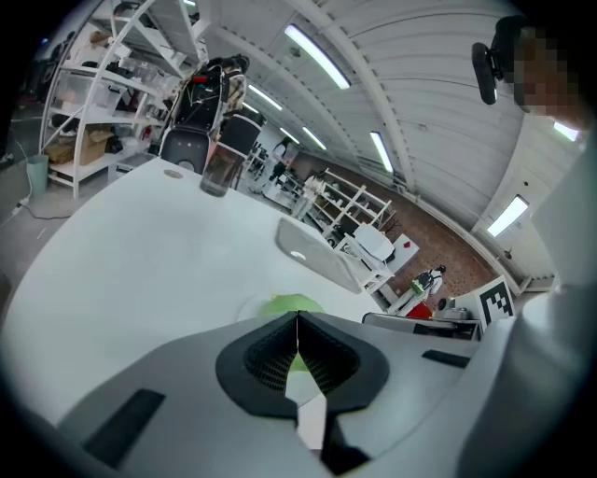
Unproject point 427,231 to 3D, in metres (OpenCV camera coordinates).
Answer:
(3.294, -0.201, 2.819)

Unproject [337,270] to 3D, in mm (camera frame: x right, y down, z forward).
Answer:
(144, 109, 490)

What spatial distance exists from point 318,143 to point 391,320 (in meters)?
5.765

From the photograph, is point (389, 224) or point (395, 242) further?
point (389, 224)

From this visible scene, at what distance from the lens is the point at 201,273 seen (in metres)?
0.171

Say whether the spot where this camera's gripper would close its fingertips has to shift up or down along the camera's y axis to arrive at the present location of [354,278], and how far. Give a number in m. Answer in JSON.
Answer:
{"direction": "down", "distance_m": 0.105}

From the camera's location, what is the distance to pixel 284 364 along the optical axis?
86mm

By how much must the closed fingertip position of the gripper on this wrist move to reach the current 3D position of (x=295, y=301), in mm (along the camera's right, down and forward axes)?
(-10, 20, 52)

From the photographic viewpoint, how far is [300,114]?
393.2cm

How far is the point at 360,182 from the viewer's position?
14.546 ft

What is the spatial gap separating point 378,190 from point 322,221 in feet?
6.781

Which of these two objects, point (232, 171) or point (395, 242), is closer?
point (232, 171)

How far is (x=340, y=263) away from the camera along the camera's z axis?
57.6 centimetres

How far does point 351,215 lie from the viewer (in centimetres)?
427.8

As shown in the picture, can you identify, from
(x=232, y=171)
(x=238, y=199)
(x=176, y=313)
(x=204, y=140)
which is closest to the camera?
(x=176, y=313)

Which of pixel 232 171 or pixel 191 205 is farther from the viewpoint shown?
pixel 232 171

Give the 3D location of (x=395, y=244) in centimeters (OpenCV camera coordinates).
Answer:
(227.6, 9.7, 290.6)

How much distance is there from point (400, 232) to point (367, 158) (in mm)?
2449

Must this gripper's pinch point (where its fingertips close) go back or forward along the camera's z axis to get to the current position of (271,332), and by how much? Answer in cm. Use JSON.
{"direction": "back", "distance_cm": 3.0}

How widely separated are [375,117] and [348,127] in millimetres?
1202

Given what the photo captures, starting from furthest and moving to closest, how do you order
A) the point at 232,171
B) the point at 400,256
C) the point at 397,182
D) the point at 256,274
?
the point at 397,182, the point at 400,256, the point at 232,171, the point at 256,274

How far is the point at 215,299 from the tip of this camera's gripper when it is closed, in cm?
12.2

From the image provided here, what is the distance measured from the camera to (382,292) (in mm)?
3056

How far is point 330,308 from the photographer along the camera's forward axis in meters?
0.296

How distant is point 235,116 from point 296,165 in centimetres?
732.5

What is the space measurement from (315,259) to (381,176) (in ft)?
14.519

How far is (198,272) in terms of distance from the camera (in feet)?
0.553
